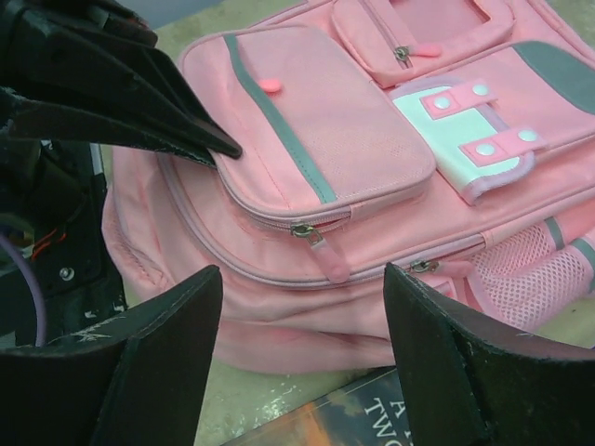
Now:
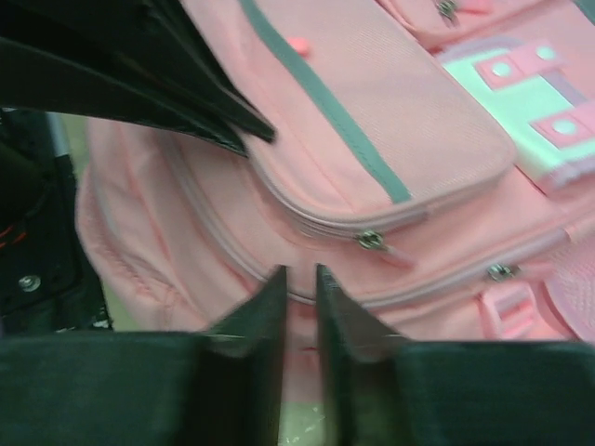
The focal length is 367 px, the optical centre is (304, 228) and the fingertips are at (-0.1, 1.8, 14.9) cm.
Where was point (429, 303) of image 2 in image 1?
[361, 287]
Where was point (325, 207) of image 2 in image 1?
[268, 205]
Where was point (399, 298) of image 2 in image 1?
[331, 281]
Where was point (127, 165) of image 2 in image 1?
[139, 181]
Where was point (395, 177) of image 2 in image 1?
[327, 184]
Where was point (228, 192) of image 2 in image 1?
[206, 196]
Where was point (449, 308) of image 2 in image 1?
[379, 293]
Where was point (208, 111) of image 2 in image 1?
[181, 136]
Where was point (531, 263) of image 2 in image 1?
[450, 260]
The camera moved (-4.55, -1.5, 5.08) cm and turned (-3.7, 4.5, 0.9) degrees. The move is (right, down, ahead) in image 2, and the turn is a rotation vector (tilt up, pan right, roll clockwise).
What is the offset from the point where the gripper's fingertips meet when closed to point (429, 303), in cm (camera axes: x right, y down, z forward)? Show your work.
In image 1: (361, 287)
Lens distortion: small
Corrected for the turn = (361, 287) rotated by (3.7, -4.5, -0.9) degrees = (332, 262)
Disparity in x = 332 - 429 = -97 px
Pixels from centre = 332 - 304 = 28 px
Depth = (focal length · move right - pixels from centre · move ahead) / disparity = (367 · (-4.55) - 28 · 5.08) / (-97) = (-1669.85 - 142.24) / (-97) = -1812.09 / (-97) = 18.7 cm
Right of the camera = (x - centre x) · depth / focal length = (429 - 304) · 18.7 / 367 = 6.4 cm
Down from the camera = (y - centre y) · depth / focal length = (303 - 228) · 18.7 / 367 = 3.8 cm
Offset = (right, down, depth) - fingertips = (6.4, 3.8, 18.7) - (-0.1, 1.8, 14.9) = (6.5, 2.0, 3.8) cm
Would the fingertips close on that exact spot? no
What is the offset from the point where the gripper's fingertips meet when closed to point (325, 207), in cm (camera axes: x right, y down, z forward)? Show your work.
In image 1: (268, 205)
Lens distortion: small
Corrected for the turn = (268, 205) rotated by (3.7, -4.5, -0.9) degrees = (238, 181)
Disparity in x = 238 - 325 = -87 px
Pixels from centre = 238 - 304 = -66 px
Depth = (focal length · move right - pixels from centre · move ahead) / disparity = (367 · (-4.55) - (-66) · 5.08) / (-87) = (-1669.85 - (-335.28)) / (-87) = -1334.57 / (-87) = 15.3 cm
Right of the camera = (x - centre x) · depth / focal length = (325 - 304) · 15.3 / 367 = 0.9 cm
Down from the camera = (y - centre y) · depth / focal length = (207 - 228) · 15.3 / 367 = -0.9 cm
Offset = (right, down, depth) - fingertips = (0.9, -0.9, 15.3) - (-0.1, 1.8, 14.9) = (1.0, -2.7, 0.4) cm
Would the fingertips close on that exact spot? no
